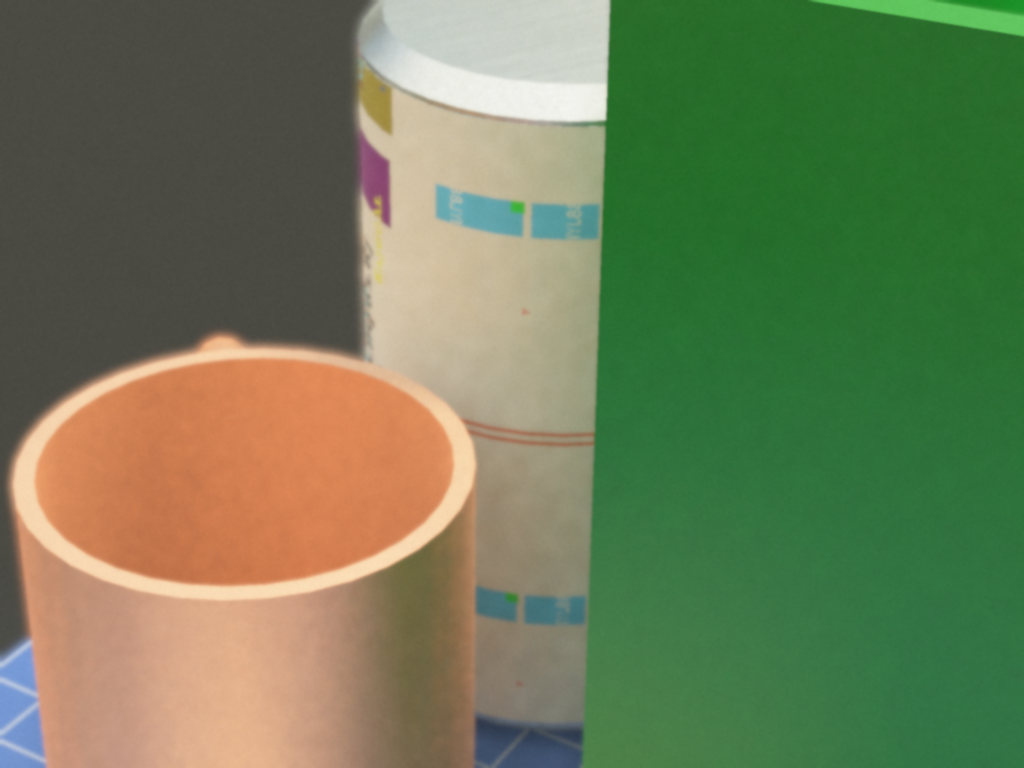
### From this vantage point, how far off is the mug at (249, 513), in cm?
It's 37.4 centimetres away.

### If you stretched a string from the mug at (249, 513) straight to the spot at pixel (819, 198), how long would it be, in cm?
15.1 centimetres or so.

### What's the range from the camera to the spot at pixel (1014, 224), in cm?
24.2 centimetres, roughly.

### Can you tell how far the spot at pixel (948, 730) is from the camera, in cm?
The depth is 27.7 centimetres.

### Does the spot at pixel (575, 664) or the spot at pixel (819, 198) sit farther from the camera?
Probably the spot at pixel (575, 664).

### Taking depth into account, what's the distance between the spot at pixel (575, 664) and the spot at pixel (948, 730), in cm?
I get 12.0 centimetres.

